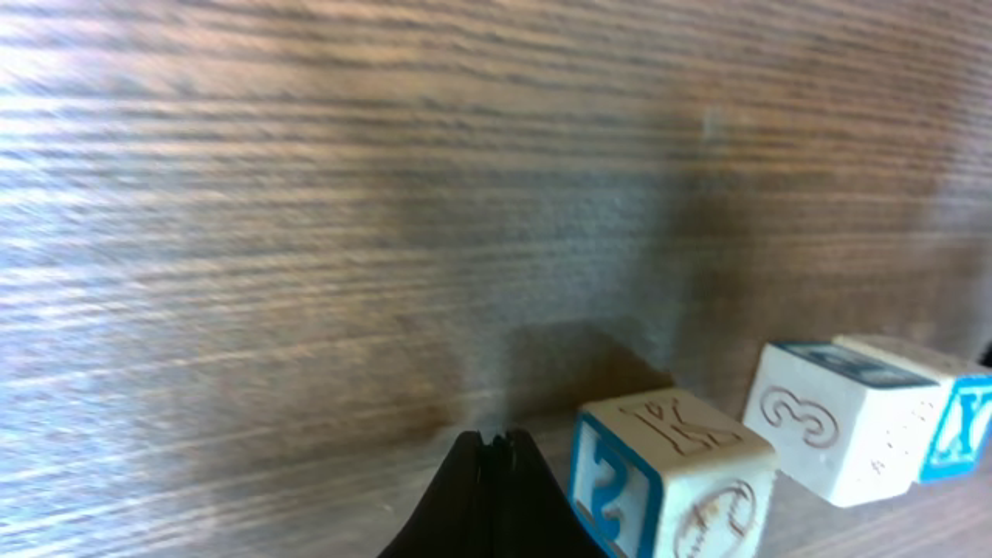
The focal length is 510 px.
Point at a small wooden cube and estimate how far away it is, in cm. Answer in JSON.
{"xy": [963, 420], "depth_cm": 13.0}
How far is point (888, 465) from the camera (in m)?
0.12
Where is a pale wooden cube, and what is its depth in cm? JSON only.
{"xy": [673, 467], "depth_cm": 9.3}
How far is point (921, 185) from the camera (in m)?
0.15
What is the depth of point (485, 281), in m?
0.10
